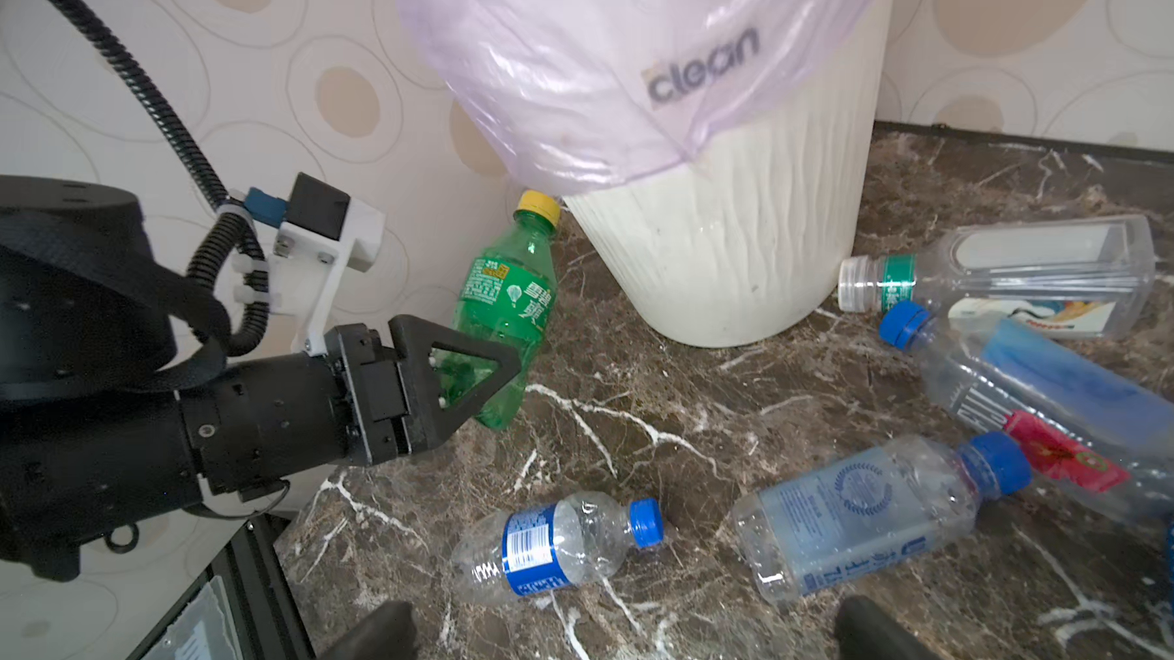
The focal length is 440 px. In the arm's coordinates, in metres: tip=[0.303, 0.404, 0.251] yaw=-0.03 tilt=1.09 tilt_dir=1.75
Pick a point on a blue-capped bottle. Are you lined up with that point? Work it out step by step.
Blue-capped bottle: at (880, 508)
Going straight down, the gripper lands at: (760, 659)
Offset right in the picture: about 0.083 m
Offset up in the picture: about 0.063 m
Picture right, in the arm's axes = (cos(yaw), sin(yaw)) = (cos(-0.03), sin(-0.03)) = (1.000, -0.030)
Picture up, in the arm's axes = (-sin(yaw), cos(yaw)) = (0.030, 1.000)
Move = offset right * picture right + offset up * picture up = 0.083 * (1.000, -0.030) + 0.063 * (0.030, 1.000) = (0.085, 0.061) m
Goal = tip + move = (0.303, 0.404) + (0.085, 0.061) = (0.388, 0.465) m
Distance to move = sqrt(0.085^2 + 0.061^2) = 0.105 m
Lined up (within 0.02 m)? 0.105 >= 0.02, so no
